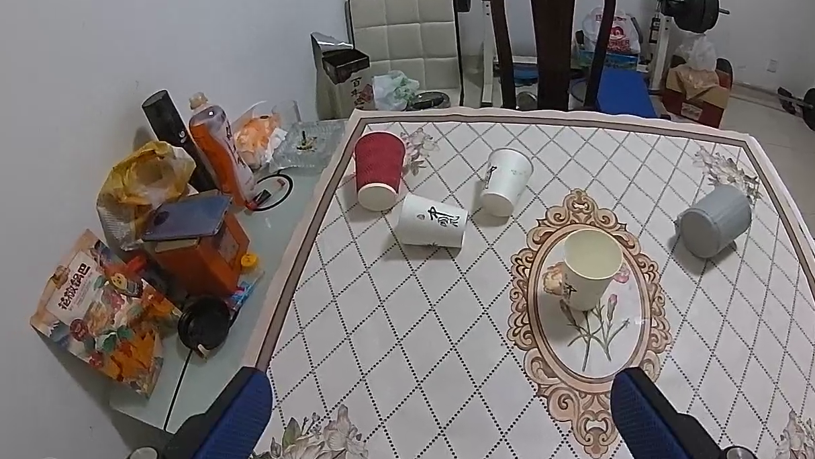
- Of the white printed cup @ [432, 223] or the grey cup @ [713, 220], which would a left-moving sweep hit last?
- The white printed cup.
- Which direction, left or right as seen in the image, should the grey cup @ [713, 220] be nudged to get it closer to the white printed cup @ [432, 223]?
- Left.
